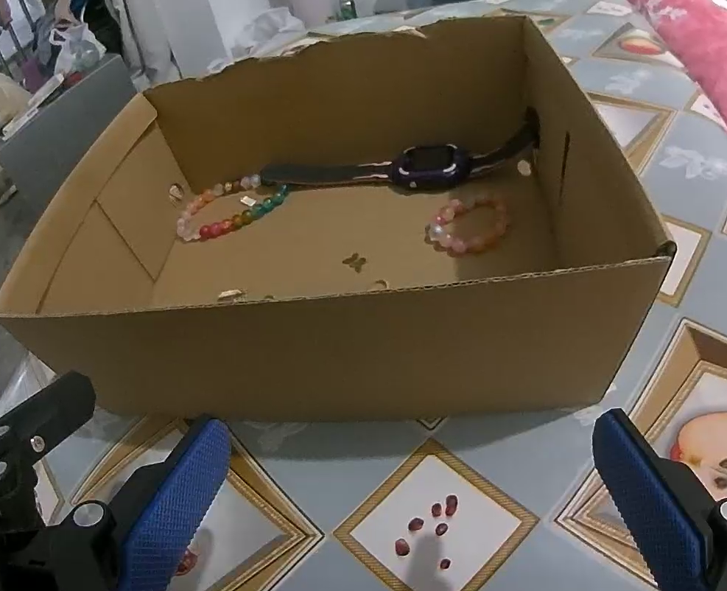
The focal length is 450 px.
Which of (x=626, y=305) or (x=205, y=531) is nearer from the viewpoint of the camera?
(x=626, y=305)

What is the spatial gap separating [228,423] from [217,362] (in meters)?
0.066

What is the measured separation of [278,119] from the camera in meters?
0.310

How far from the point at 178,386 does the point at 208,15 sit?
5.786ft

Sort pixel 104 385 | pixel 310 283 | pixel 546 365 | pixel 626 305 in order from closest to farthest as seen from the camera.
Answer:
pixel 626 305 → pixel 546 365 → pixel 104 385 → pixel 310 283

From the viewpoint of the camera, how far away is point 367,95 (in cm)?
29.2

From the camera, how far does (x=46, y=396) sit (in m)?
0.125

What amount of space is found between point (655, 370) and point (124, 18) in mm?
1897

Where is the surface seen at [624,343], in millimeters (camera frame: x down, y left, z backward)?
(17, -90, -137)

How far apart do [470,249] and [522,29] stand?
6.02 inches

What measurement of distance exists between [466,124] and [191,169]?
0.219 m

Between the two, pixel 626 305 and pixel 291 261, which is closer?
pixel 626 305

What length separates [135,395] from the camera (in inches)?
8.05

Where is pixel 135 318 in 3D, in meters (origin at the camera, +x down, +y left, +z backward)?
(0.008, 0.082, -0.147)

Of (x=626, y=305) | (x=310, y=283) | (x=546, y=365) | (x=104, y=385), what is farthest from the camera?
(x=310, y=283)

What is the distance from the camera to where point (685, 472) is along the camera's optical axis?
68mm

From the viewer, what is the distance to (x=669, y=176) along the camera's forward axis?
25.0 centimetres

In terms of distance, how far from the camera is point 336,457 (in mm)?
197

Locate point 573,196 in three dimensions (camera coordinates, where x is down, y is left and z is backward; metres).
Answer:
(-0.049, -0.102, -0.201)

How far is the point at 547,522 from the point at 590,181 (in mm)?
147

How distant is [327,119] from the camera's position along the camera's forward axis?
1.009 feet

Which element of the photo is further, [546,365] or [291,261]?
[291,261]

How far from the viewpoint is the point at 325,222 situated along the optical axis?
11.81 inches
